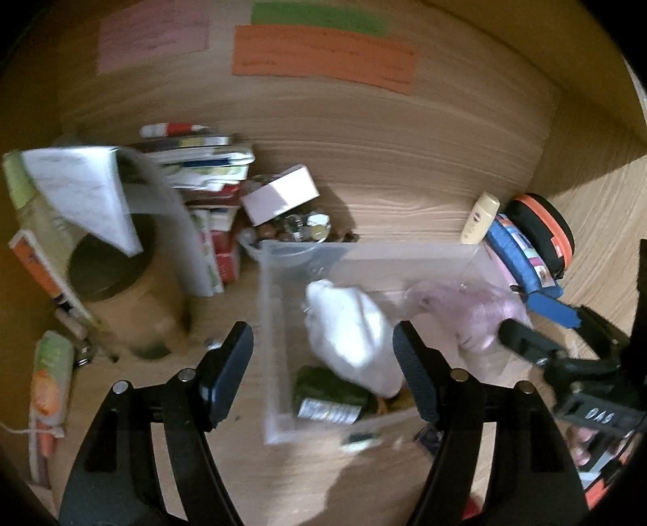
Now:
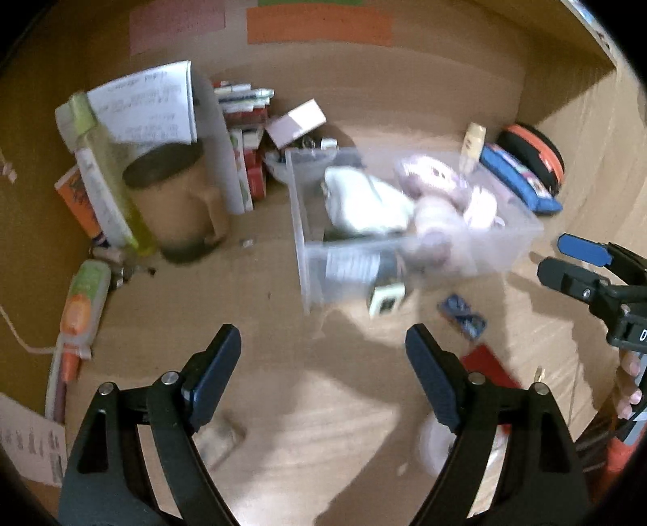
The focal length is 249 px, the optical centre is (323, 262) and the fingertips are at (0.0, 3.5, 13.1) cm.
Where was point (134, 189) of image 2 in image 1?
[80, 295]
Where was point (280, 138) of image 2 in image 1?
[259, 215]
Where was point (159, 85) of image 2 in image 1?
[85, 174]
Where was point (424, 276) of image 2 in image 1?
[406, 414]
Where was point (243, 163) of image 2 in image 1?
[211, 246]
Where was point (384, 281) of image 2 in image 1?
[361, 425]
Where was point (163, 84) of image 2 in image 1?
[89, 174]
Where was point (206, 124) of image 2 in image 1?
[161, 205]
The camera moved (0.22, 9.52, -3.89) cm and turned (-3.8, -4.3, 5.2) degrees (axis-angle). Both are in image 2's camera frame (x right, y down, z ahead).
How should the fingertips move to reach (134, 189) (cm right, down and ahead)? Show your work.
Match in image 1: (80, 295)
Lens distortion: too large to triangulate
Estimated depth ≈ 16.5 cm
Right of the camera ≈ -16.7 cm
Down from the camera ≈ -6.4 cm
From the fingertips = (right, down, depth) − fingertips = (-16.7, -6.4, 16.5) − (0.0, 3.5, 13.1) = (-16.7, -9.9, 3.4) cm
Between the fingers? no
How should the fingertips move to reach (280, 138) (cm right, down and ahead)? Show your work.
Match in image 1: (259, 215)
Lens distortion: too large to triangulate
Estimated depth ≈ 28.1 cm
Right of the camera ≈ -5.4 cm
Down from the camera ≈ -15.5 cm
From the fingertips = (right, down, depth) − fingertips = (-5.4, -15.5, 28.1) − (0.0, 3.5, 13.1) = (-5.4, -19.0, 15.0) cm
Between the fingers? no
